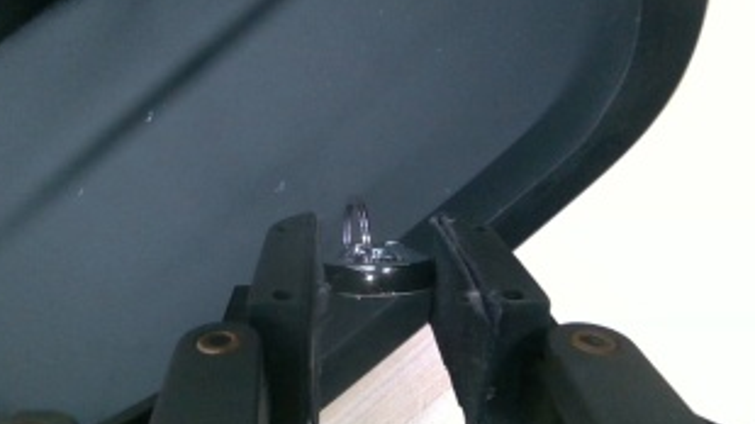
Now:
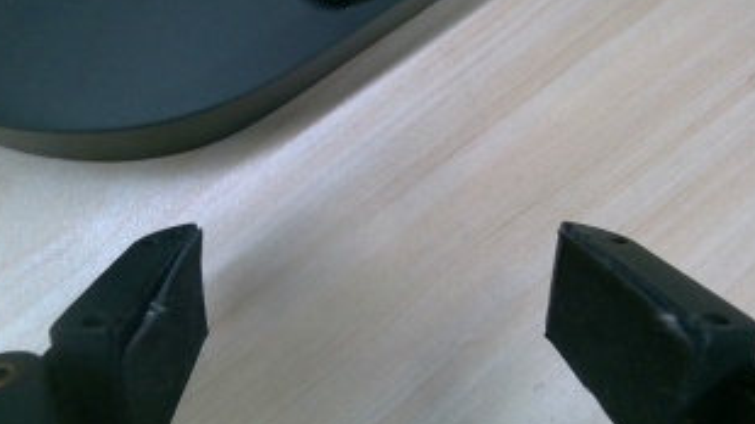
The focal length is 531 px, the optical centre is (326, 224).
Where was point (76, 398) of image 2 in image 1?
on the gripper
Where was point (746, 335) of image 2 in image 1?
on the gripper
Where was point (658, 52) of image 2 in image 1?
hidden
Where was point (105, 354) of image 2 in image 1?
on the gripper
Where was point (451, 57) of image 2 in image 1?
[394, 358]
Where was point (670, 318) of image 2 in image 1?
on the gripper
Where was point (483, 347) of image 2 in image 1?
out of view
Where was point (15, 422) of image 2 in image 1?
on the gripper
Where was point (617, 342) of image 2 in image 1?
on the gripper
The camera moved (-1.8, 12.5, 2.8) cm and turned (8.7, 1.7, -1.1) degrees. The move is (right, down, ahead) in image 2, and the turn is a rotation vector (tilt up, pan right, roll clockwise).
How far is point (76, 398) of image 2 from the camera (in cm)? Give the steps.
Match in image 1: it moves with the camera, so can't triangulate
Depth by eye ~ 6.6 cm
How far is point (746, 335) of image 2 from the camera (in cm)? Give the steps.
Match in image 1: it moves with the camera, so can't triangulate
Depth by eye ~ 6.6 cm
